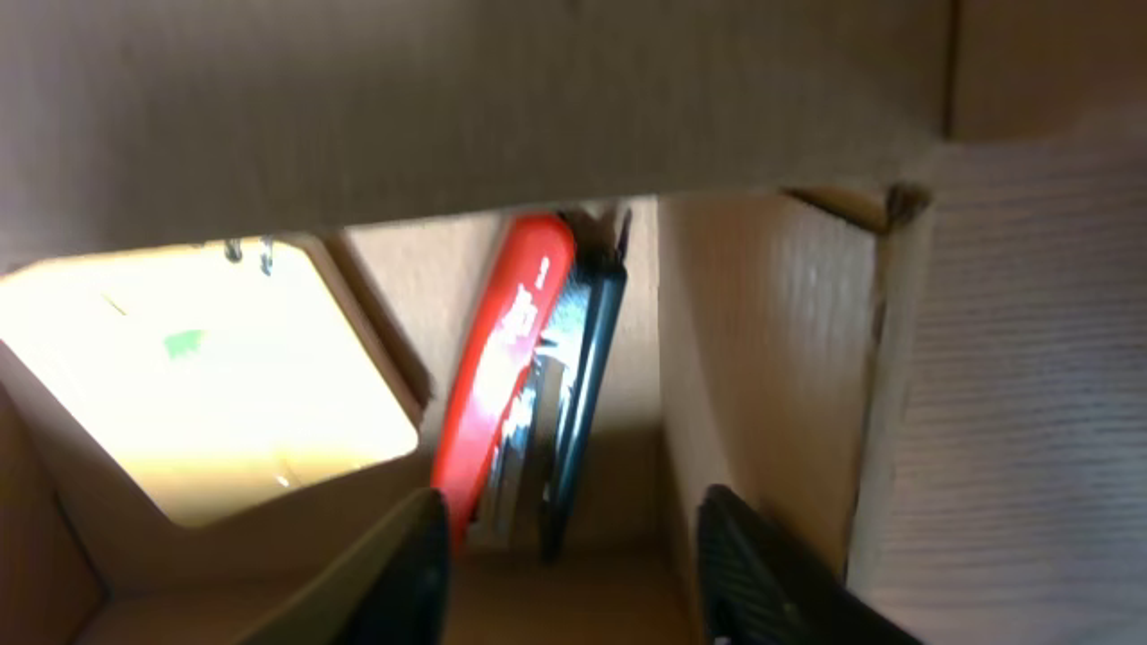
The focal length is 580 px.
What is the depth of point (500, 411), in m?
0.141
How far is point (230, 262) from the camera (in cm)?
13.1
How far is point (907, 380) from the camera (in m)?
0.174
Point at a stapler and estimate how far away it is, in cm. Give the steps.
Position in the image: (556, 287)
Opposite edges: (461, 363), (597, 395)
Apparent size = √((597 − 461)² + (395 − 363)²) = 140 px
Physical size ≈ 3.4 cm
Distance from the camera = focal length × physical size / apparent size = 580 × 3.4 / 140 = 14.1 cm
